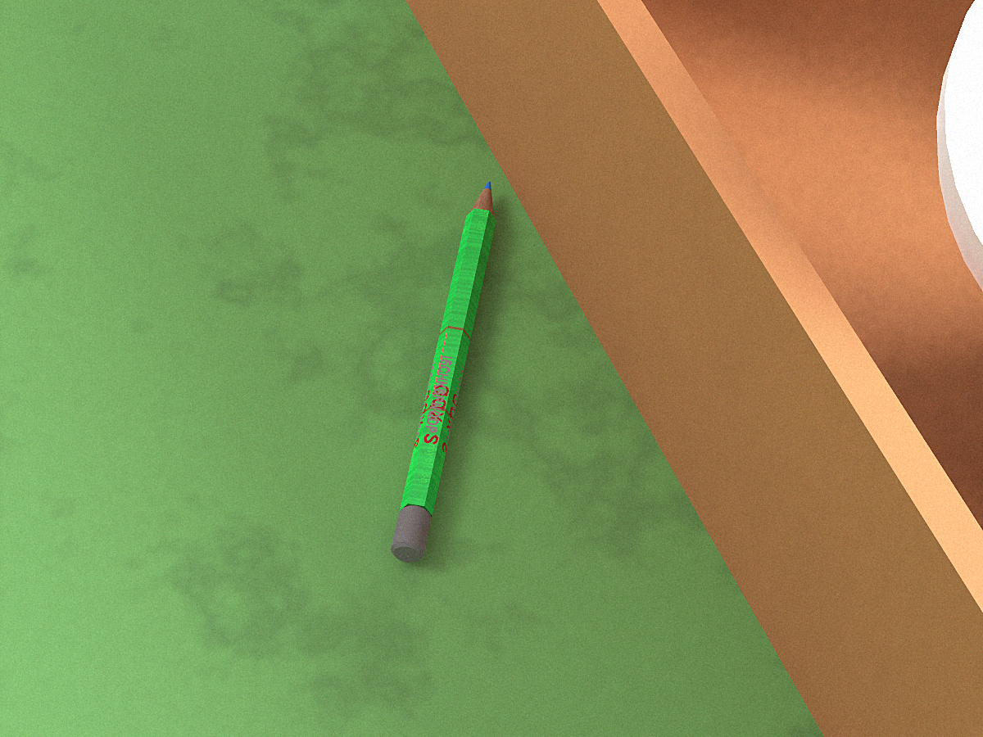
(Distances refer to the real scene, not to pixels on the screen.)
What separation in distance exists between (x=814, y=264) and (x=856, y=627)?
7.03 inches

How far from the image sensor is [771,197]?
866 millimetres

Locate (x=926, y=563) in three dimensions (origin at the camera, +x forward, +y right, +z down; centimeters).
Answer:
(64.8, 10.3, 4.6)

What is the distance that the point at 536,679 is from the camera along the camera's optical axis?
751mm

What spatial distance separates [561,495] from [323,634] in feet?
0.274

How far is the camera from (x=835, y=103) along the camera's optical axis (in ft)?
2.932

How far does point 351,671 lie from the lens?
2.461 feet

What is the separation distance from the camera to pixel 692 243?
28.86 inches

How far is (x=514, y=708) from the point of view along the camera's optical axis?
74.5 centimetres

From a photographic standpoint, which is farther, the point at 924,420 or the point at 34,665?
the point at 924,420

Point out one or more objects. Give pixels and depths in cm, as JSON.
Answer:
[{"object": "pencil", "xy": [444, 382], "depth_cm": 80.5}]

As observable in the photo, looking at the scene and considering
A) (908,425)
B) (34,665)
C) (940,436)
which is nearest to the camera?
(908,425)

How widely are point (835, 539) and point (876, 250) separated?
0.179 meters

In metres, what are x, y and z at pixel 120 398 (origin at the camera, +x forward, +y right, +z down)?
(0.807, -0.109, 0.009)

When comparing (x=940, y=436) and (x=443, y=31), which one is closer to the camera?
(x=940, y=436)

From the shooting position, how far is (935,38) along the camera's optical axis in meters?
0.915

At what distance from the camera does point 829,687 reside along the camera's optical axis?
0.729 metres

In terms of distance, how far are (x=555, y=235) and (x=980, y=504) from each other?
15.4 centimetres
